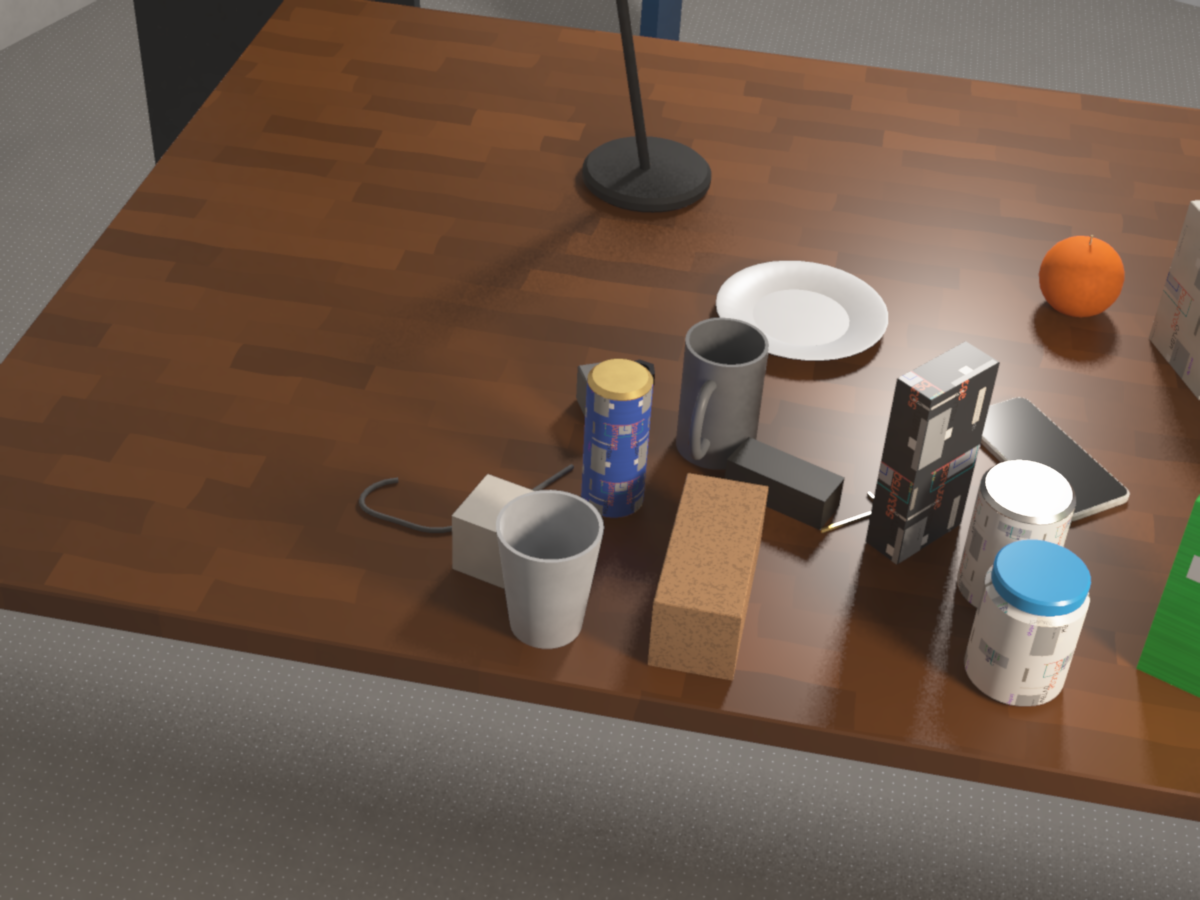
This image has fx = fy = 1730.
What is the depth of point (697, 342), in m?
1.499
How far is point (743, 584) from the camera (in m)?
1.305
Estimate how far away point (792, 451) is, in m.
1.538
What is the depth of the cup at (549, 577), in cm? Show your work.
Actual size: about 12.1 cm
Endpoints: (549, 490), (549, 647)
Size in pixels = 647 - 490 = 157 px
Depth = focal length * actual size / size in pixels = 1730 * 12.1 / 157 = 133.3 cm
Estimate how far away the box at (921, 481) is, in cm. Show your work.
Actual size: about 18.5 cm
Endpoints: (902, 560), (954, 347)
Size in pixels = sqrt((954 - 902)^2 + (560 - 347)^2) = 219 px
Depth = focal length * actual size / size in pixels = 1730 * 18.5 / 219 = 146.1 cm
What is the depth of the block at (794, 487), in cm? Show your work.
Actual size: about 10.2 cm
Endpoints: (727, 459), (838, 506)
Size in pixels = sqrt((838 - 727)^2 + (506 - 459)^2) = 121 px
Depth = focal length * actual size / size in pixels = 1730 * 10.2 / 121 = 145.8 cm
